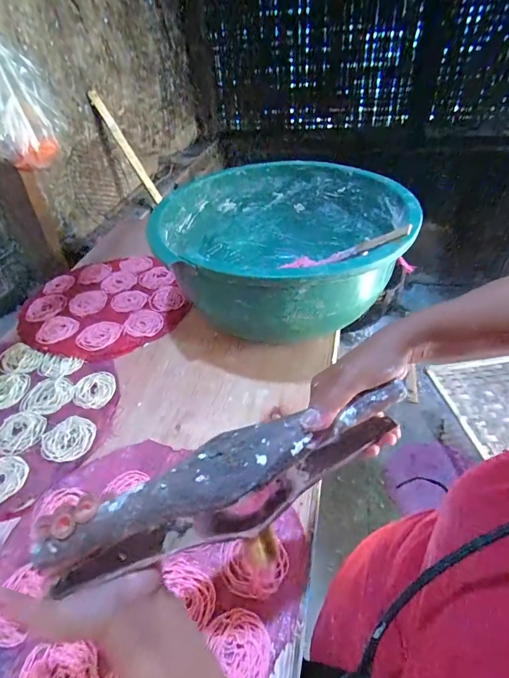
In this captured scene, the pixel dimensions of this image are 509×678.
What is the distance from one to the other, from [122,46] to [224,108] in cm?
85.4

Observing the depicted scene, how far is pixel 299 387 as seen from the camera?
2.064 ft

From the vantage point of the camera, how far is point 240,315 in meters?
0.622

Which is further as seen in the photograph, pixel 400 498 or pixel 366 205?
pixel 400 498

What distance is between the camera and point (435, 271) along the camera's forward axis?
2258mm

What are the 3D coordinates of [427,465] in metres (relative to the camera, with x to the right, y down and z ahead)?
(0.712, 0.522, 1.599)

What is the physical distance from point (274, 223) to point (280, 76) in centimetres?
138.2

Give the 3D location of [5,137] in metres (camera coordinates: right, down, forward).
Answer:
(-0.504, -0.408, 0.787)

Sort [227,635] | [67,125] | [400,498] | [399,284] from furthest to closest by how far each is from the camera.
[399,284] > [400,498] > [67,125] > [227,635]

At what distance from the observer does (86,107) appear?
3.859ft

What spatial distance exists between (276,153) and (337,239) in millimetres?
1621

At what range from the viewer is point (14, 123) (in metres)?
0.798

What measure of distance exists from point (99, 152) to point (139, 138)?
27.1cm

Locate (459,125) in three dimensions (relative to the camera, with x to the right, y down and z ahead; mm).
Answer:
(887, -924, 1680)

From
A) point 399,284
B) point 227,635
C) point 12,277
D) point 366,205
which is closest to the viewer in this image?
point 227,635

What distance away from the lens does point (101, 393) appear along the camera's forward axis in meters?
0.641

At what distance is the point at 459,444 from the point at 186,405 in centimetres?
141.6

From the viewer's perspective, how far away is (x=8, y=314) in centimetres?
100.4

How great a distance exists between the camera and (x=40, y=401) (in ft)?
2.104

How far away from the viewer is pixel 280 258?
933 mm

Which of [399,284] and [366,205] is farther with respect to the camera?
[399,284]

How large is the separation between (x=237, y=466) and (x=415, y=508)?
1.487 metres

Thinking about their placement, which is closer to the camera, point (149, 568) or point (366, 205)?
point (149, 568)
